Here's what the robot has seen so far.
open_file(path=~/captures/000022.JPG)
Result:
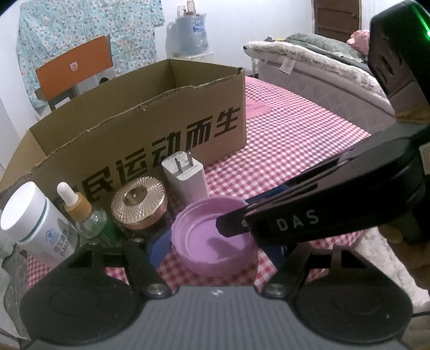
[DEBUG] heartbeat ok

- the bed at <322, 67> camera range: 0.467 m
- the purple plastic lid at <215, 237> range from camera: 0.167 m
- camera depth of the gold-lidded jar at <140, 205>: 0.159 m
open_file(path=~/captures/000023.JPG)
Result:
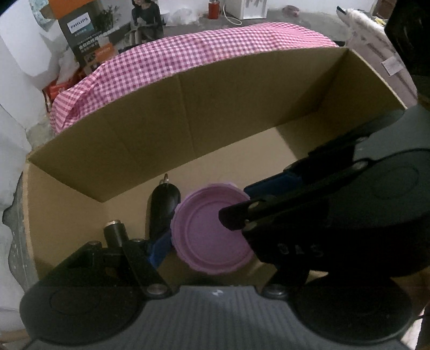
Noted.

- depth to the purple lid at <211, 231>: 0.159 m
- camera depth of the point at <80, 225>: 0.131 m
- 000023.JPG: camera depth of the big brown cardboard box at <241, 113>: 0.176 m
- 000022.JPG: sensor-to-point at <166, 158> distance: 0.196 m
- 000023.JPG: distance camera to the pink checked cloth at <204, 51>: 0.264 m
